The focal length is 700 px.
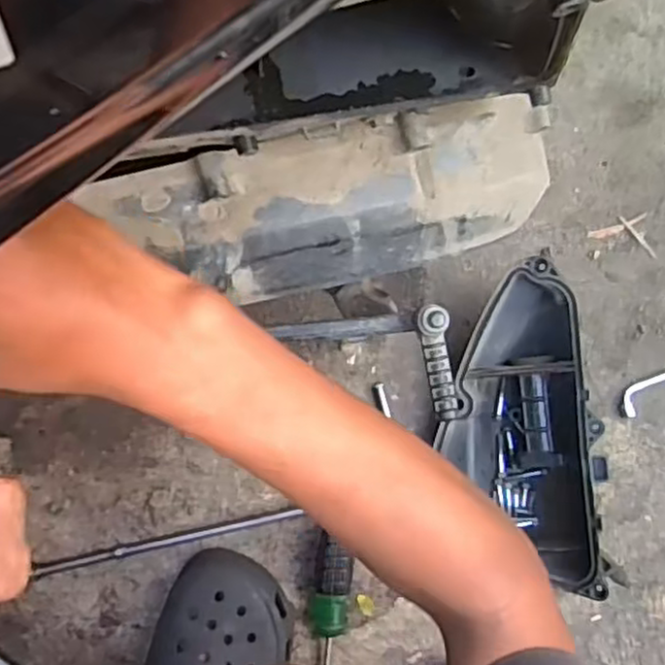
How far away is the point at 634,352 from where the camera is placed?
2.167 ft

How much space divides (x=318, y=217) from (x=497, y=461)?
14.72 inches

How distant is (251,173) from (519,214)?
0.543ft

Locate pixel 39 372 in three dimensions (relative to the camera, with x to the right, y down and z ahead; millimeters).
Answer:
(-99, 15, 261)

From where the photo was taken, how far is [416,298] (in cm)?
68.1

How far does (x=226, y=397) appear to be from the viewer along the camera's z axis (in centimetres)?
29.6

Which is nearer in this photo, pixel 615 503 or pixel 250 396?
pixel 250 396

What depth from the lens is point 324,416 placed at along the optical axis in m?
0.314

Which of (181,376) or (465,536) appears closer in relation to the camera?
(181,376)

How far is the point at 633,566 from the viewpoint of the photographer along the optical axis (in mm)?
645

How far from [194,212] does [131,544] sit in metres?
0.392

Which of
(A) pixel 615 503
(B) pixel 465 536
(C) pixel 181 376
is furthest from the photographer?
(A) pixel 615 503

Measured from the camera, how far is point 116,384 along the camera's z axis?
0.899 feet

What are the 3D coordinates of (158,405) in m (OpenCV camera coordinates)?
(-0.065, 0.029, 0.285)

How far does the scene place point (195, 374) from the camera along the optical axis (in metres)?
0.287

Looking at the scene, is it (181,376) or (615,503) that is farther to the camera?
(615,503)

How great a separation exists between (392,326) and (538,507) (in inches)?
12.32

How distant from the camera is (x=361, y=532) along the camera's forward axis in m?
0.329

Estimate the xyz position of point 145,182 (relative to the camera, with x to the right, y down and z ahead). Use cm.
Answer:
(-8.8, -7.2, 36.6)

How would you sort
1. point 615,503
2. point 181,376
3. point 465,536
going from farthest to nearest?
point 615,503
point 465,536
point 181,376

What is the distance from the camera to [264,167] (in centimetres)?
37.0

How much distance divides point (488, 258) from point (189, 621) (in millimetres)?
425

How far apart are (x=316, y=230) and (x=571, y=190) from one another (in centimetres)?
39.9
